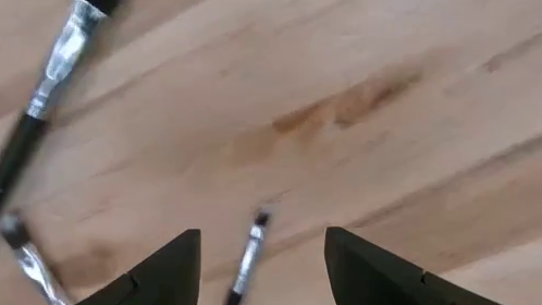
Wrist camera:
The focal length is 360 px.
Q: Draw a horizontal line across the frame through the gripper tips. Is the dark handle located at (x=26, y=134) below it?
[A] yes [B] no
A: B
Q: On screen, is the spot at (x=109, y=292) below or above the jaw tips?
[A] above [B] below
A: B
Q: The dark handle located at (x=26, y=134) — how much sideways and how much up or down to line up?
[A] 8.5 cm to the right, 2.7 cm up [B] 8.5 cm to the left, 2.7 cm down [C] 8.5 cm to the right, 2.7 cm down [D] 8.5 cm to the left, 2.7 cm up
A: D
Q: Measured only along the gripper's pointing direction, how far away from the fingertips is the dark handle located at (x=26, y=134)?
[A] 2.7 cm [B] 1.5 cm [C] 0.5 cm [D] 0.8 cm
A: A
